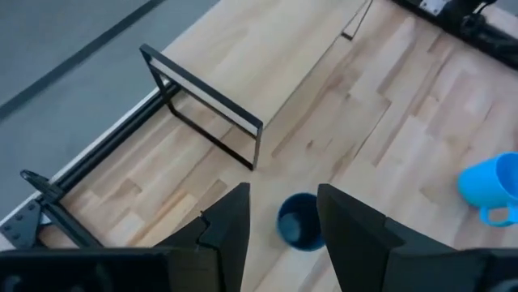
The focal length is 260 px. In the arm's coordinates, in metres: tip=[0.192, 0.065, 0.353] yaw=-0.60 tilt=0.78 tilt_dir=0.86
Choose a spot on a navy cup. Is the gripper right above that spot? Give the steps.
Navy cup: pixel (299, 221)
Going straight down, the gripper lands at: (245, 250)
Error right in the picture ≈ 0.092 m
Error up in the picture ≈ 0.047 m
Picture right, in the arm's axes = (cos(yaw), sin(yaw)) = (cos(-0.60), sin(-0.60)) = (0.825, -0.565)
Picture up, in the arm's axes = (-sin(yaw), cos(yaw)) = (0.565, 0.825)
Move = error right × picture right + error up × picture up = 0.092 × (0.825, -0.565) + 0.047 × (0.565, 0.825) = (0.102, -0.013) m
Goal = tip + move = (0.192, 0.065) + (0.102, -0.013) = (0.294, 0.052) m
Length of the move = √(0.102² + (-0.013)²) = 0.103 m
Lined up (within 0.02 m)? 0.103 ≥ 0.02, so no
